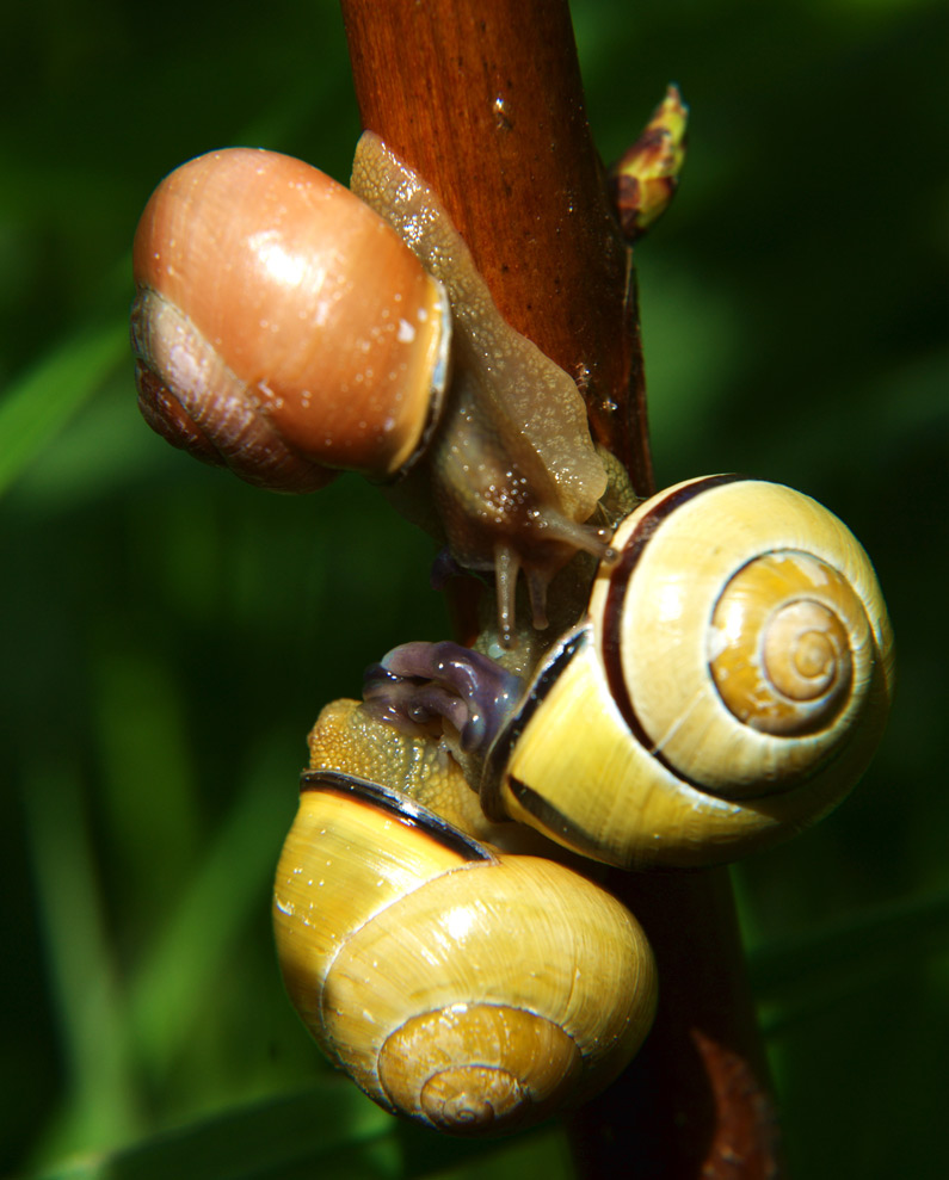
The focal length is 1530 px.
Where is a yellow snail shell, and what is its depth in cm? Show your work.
Pixel: (704, 684)
Edge pixels: (554, 838), (851, 533)
Size in pixels = √((851 - 554)² + (838 - 533)²) = 426 px
True size ≈ 2.2 cm
Depth = focal length · true size / size in pixels = 1530 · 2.2 / 426 = 7.9 cm
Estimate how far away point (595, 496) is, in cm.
8.5
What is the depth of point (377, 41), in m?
0.075
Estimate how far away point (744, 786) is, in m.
0.078
